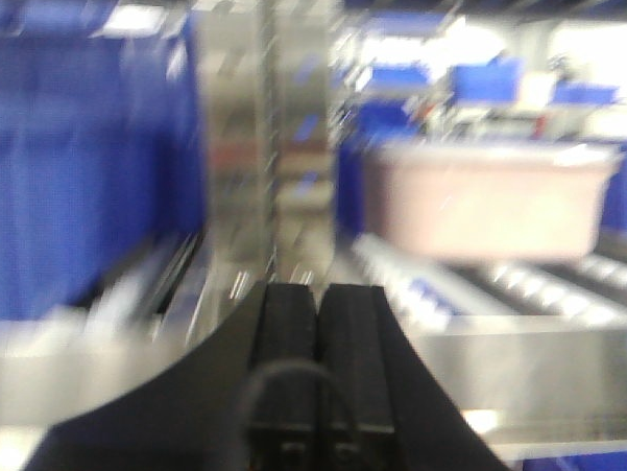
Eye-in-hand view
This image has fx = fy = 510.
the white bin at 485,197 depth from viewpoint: 626 millimetres
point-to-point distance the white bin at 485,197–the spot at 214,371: 595 millimetres
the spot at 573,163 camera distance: 629 millimetres
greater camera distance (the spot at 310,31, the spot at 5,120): the spot at 310,31
